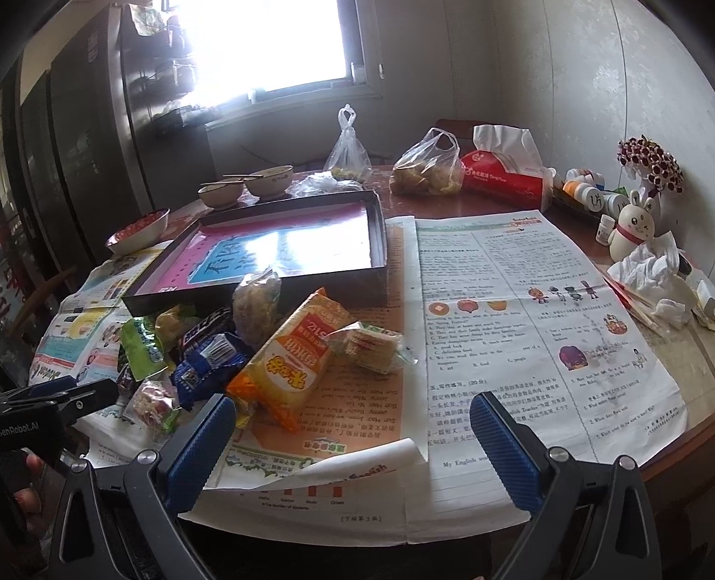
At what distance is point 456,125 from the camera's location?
3.428ft

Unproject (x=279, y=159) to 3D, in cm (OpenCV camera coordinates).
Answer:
(-39.4, -68.1, 131.6)

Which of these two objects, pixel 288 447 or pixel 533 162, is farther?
pixel 533 162

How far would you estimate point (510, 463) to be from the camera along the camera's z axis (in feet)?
0.219

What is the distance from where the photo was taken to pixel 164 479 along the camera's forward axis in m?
0.051

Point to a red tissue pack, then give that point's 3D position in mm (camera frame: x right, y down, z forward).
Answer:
(501, 175), at (259, -212, 437)

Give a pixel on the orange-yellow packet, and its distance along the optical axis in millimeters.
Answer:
(292, 360), 168 millimeters

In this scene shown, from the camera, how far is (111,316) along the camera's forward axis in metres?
0.285

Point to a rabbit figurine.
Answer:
(632, 229)

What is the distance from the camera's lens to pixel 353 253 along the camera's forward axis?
1.012 feet

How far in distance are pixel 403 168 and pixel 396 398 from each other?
17.25 inches

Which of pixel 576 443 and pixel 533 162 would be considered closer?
pixel 576 443

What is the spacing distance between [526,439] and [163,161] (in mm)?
1303

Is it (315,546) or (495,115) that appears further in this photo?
(495,115)

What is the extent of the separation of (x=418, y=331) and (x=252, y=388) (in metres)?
0.133

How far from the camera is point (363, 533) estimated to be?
10.6 centimetres

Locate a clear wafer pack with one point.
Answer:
(367, 344)

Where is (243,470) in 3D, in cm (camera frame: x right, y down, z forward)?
(-6.9, 10.7, 13.5)

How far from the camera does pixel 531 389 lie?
163 millimetres

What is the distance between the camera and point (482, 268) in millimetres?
288

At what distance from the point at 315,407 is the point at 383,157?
1263 mm
